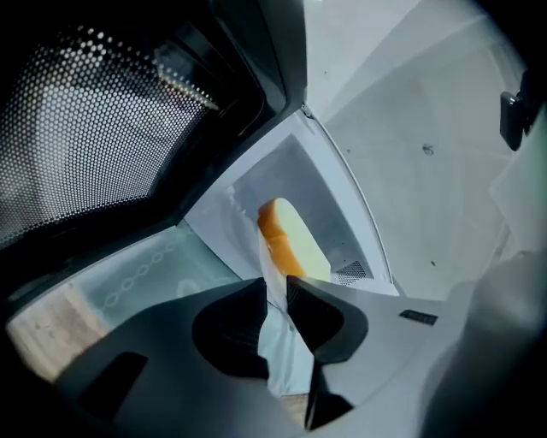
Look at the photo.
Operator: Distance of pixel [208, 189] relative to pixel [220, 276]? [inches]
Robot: 6.0 inches.
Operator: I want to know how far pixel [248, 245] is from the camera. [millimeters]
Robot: 225 millimeters.
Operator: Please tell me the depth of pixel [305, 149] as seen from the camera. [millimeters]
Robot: 135 millimeters.
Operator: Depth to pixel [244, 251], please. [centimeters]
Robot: 22.1 centimeters.
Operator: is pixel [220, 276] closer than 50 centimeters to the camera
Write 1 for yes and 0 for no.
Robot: 1
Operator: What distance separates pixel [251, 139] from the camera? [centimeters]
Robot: 12.0 centimeters.
